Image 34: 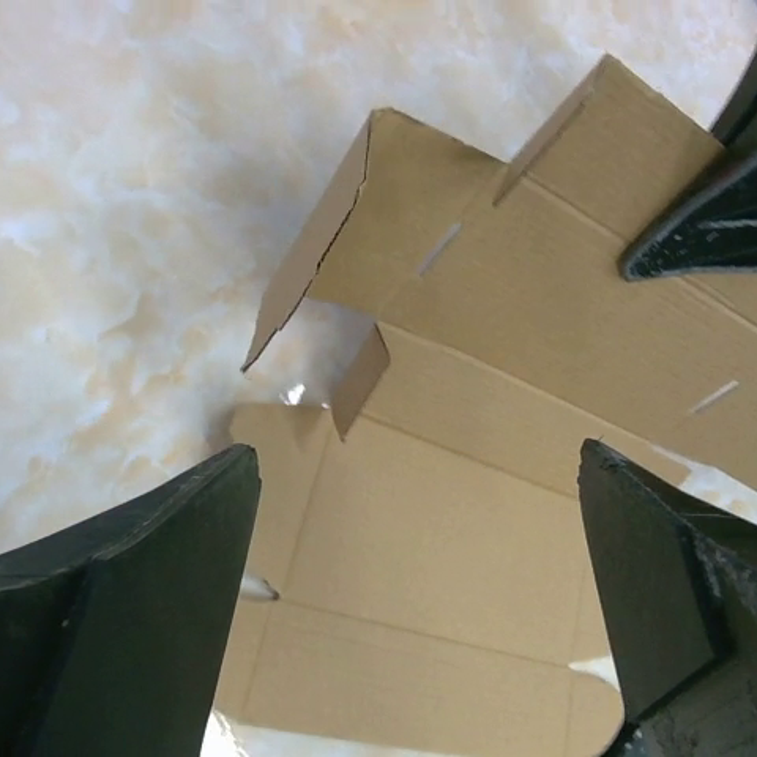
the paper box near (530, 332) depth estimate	285 mm
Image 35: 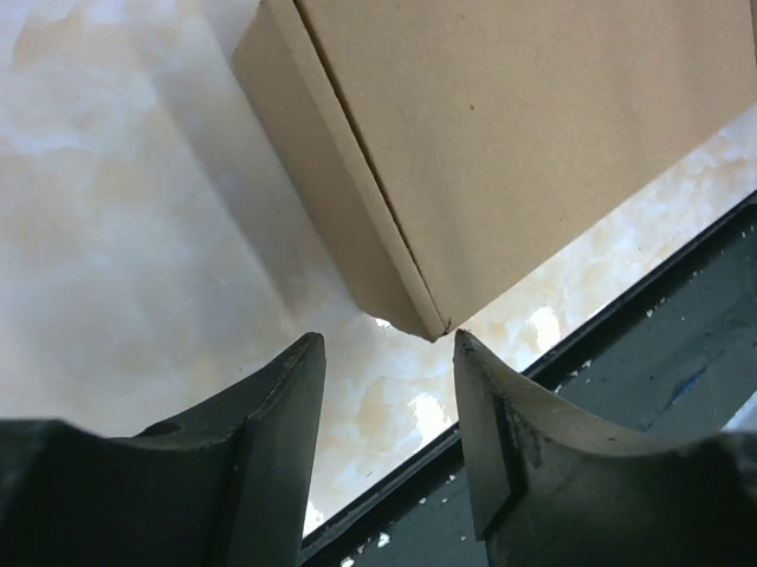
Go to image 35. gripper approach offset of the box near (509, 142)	27 mm
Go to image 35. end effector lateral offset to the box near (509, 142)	right by 32 mm
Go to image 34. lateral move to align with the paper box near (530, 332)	right by 53 mm
